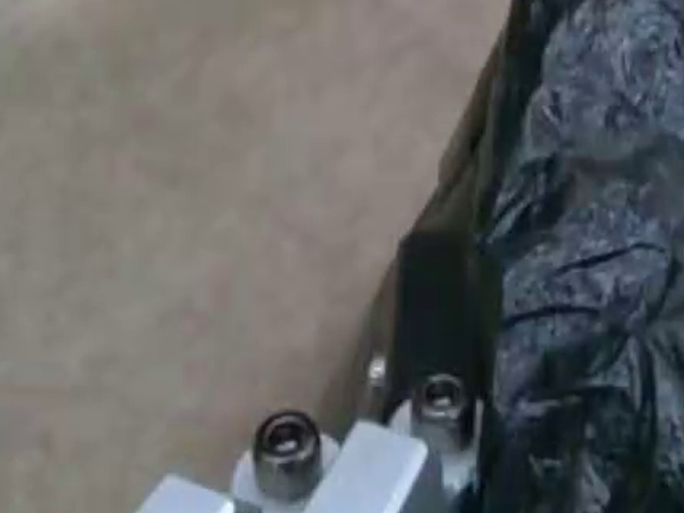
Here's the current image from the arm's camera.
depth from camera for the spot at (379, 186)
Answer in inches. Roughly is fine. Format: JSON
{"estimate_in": 17}
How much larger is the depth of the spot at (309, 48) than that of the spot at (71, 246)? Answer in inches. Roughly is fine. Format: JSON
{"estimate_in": 3}
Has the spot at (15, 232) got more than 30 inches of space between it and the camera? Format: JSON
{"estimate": false}
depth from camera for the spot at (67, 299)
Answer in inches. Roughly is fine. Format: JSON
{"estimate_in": 14}
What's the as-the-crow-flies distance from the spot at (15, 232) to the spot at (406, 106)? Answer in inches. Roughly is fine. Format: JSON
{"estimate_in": 8}
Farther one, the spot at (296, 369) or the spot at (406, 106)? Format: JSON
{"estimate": "spot at (406, 106)"}
